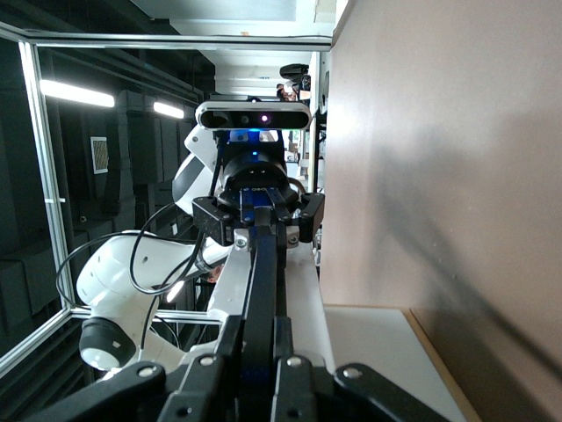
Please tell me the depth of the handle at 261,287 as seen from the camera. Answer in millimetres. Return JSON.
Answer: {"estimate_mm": 176}
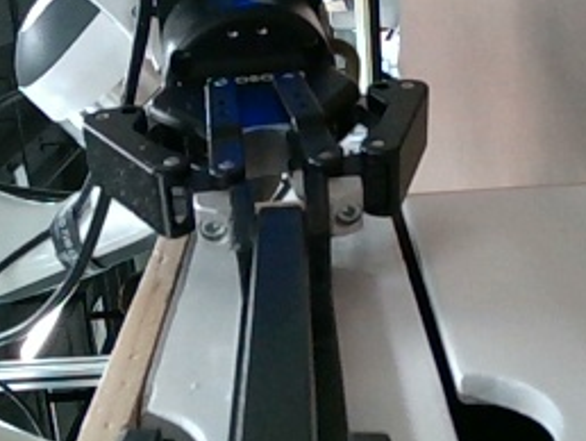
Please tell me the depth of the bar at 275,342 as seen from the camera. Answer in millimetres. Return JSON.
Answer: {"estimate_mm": 181}
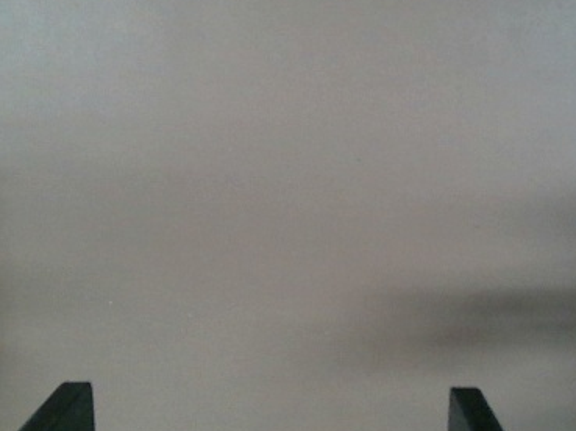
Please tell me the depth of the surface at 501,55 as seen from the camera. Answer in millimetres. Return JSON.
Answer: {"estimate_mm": 533}
